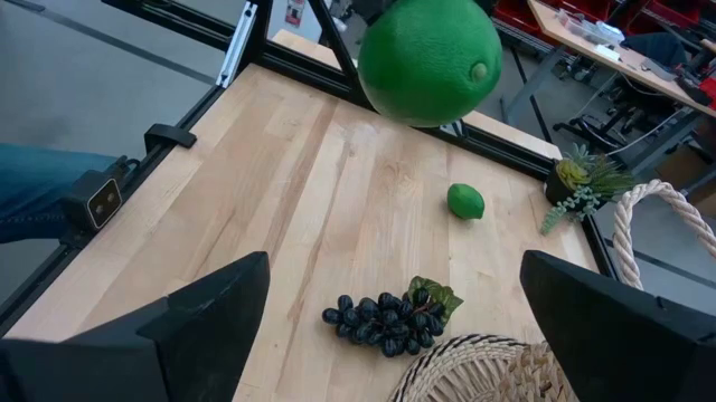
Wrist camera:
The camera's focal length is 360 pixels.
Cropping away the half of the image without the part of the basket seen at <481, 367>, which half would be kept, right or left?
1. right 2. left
1. right

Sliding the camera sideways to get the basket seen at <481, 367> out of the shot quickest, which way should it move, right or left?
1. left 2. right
1. left

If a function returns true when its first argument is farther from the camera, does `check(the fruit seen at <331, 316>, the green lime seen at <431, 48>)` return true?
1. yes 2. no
1. yes

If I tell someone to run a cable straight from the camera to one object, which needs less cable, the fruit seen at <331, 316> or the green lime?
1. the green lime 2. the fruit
1. the green lime

